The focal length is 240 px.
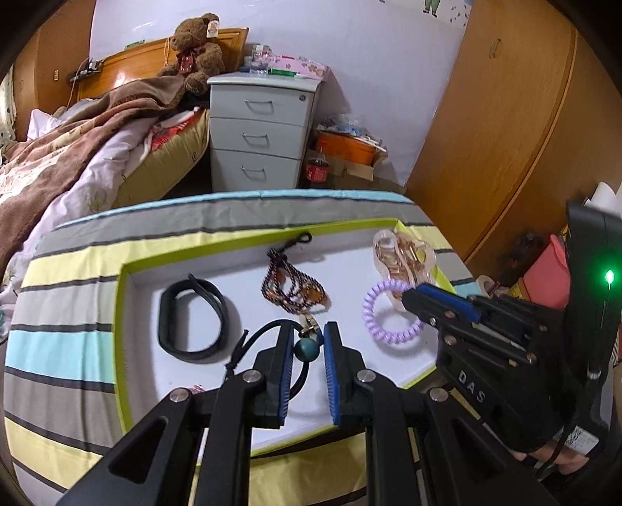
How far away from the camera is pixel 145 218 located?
22.6 centimetres

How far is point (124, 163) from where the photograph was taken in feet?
1.514

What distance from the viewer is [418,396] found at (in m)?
0.070

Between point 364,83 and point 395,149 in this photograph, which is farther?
point 395,149

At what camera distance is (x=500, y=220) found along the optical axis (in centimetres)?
51.7

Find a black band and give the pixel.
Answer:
(193,319)

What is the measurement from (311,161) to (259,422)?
1052 mm

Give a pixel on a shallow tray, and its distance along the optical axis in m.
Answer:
(128, 296), 0.150 m

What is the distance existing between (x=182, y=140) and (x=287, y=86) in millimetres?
411

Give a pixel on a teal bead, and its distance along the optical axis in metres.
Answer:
[306,348], 0.116 metres

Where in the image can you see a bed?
[58,167]

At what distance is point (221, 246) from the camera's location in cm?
18.5

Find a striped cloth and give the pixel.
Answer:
[70, 350]

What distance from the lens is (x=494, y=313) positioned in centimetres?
12.7

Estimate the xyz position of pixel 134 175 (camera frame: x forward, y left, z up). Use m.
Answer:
(0.511, 0.490, 0.261)

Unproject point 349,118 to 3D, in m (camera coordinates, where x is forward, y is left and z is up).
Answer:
(1.047, -0.217, 0.766)

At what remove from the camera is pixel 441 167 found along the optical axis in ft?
2.890

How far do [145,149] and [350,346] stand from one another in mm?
770

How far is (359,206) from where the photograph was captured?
30.8cm

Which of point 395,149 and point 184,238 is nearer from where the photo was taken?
point 184,238

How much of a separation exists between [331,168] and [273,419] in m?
1.112

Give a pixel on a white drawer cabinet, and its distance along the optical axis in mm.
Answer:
(261, 132), 783 mm

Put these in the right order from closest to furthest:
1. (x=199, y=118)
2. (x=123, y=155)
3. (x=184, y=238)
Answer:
(x=184, y=238)
(x=123, y=155)
(x=199, y=118)
